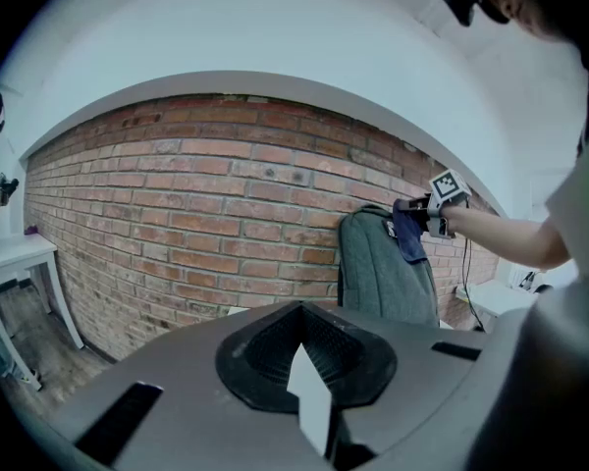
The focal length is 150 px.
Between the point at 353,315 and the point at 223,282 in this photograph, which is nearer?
the point at 353,315

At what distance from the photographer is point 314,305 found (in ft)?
0.332

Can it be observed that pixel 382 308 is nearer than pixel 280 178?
Yes

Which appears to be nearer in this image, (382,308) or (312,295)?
(382,308)

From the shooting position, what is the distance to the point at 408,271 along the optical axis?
0.933 ft

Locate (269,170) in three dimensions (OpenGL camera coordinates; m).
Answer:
(-0.074, 0.191, -0.406)

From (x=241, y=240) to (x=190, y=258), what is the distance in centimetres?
17.8

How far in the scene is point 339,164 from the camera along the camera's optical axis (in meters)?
0.431

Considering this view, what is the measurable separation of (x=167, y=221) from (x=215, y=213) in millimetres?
170

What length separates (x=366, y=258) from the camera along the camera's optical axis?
0.982 feet

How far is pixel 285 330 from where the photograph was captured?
3.43 inches

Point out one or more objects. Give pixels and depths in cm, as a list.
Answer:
- backpack [387,272]: 27.7 cm

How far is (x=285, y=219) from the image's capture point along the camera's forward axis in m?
0.431

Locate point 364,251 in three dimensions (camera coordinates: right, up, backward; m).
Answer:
(0.157, -0.037, -0.310)

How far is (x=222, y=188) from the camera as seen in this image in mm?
394

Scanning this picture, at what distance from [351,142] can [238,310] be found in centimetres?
66.6

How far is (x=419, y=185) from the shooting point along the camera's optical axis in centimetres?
48.9

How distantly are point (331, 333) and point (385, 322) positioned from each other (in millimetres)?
34
